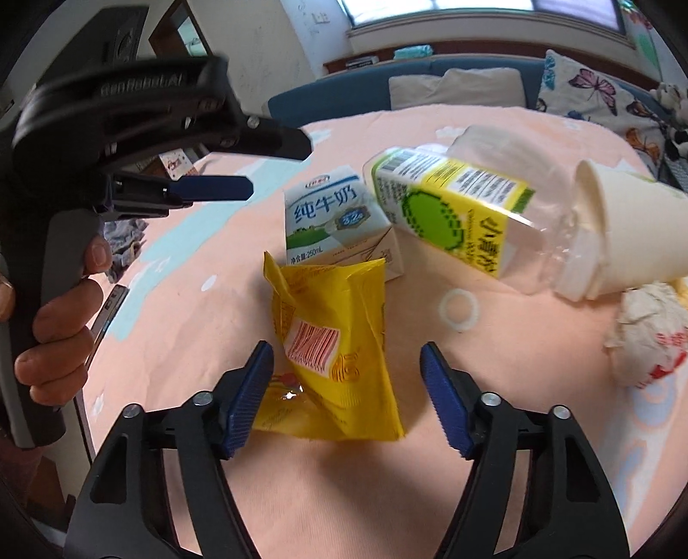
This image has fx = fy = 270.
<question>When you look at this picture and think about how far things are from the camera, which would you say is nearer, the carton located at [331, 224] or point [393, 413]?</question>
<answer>point [393, 413]</answer>
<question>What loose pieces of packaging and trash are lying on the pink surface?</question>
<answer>Yellow wrapper, milk carton, plastic bottle, paper cup, crumpled wrapper</answer>
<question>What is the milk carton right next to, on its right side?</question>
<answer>It is next to a clear plastic bottle lying on its side.</answer>
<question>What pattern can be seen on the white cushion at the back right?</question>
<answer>The cushion has a butterfly print on it.</answer>
